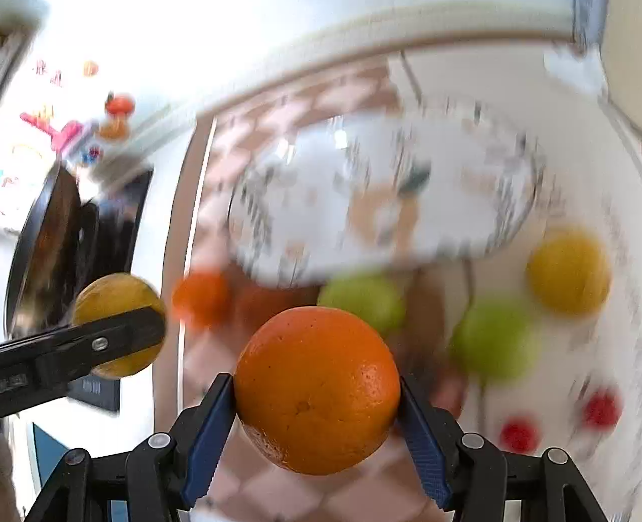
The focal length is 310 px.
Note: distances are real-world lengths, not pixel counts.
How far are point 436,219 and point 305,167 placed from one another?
13.7cm

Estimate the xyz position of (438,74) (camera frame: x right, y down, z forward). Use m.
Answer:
(0.132, -0.215, 0.288)

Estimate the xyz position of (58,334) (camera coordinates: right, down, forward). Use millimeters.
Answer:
(-105, 26, 88)

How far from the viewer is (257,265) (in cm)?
26.1

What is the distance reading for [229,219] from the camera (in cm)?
28.4

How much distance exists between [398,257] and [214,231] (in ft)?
0.68

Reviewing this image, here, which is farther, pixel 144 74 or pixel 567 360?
pixel 144 74

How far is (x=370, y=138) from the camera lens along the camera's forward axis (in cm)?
27.3

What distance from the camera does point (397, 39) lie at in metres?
0.33

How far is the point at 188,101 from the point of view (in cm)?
41.6

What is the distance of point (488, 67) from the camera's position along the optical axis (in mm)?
266

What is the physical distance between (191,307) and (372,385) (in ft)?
0.67

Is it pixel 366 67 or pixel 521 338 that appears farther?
pixel 366 67

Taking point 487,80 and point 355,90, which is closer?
point 487,80

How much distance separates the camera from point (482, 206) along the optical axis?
0.697 ft

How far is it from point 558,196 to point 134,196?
0.57 metres

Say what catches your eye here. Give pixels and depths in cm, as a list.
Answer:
- yellow fruit (568, 272): 13.9 cm

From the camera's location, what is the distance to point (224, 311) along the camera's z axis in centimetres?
26.2
